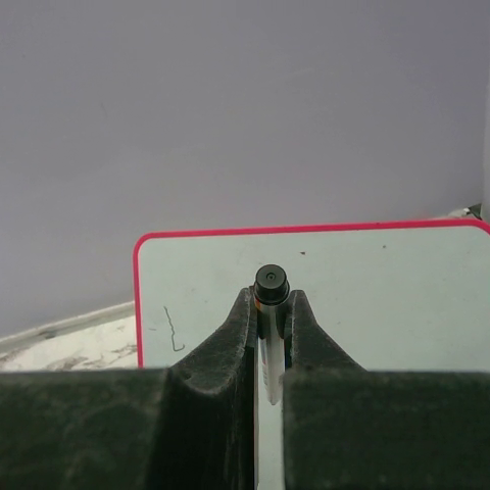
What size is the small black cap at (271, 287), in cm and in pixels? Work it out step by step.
Actual size ≈ 1.2 cm
Edges: (271, 264), (271, 304)
Size in pixels = 304 - 264 = 40 px
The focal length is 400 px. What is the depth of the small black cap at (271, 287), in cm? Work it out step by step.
Distance from the camera = focal length × actual size / size in pixels = 400 × 1.2 / 40 = 12.0 cm
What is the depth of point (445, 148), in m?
0.641
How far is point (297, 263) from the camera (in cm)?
36.1
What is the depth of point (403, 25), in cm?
52.0
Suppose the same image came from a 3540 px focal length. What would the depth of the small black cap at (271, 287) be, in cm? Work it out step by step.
Distance from the camera = focal length × actual size / size in pixels = 3540 × 1.2 / 40 = 106.2 cm
